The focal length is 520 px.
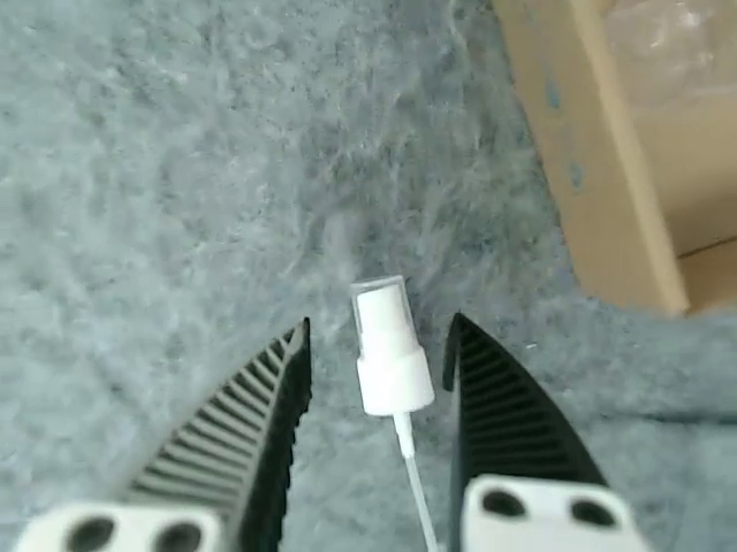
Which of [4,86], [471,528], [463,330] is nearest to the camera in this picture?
[471,528]

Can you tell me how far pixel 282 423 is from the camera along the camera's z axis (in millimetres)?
102

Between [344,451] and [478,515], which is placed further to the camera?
[344,451]

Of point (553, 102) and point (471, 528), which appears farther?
point (553, 102)

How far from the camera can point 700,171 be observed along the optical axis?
17.0 centimetres

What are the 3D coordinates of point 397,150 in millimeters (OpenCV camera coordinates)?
(10, -43, 171)

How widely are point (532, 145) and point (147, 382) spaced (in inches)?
5.99

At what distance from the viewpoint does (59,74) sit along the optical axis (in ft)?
0.563

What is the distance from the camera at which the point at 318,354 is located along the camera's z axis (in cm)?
17.6

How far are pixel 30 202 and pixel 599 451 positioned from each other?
0.690ft

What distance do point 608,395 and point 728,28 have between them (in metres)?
0.125

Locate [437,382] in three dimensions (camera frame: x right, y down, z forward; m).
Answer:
(0.024, 0.035, 0.179)

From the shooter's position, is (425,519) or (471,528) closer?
(471,528)

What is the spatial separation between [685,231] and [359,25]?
125 millimetres

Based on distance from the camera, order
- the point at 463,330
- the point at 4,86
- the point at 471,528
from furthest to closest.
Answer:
the point at 4,86
the point at 463,330
the point at 471,528

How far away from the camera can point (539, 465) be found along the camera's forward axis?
0.278 feet

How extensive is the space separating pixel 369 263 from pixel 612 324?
8.4 centimetres

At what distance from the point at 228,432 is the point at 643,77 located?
0.539 feet

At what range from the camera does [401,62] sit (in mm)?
167

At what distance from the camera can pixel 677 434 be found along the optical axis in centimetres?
17.6

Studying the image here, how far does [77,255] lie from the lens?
17.6cm

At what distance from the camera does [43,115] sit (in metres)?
0.173

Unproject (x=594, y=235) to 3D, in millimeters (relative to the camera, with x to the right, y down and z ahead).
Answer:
(65, -13, 148)
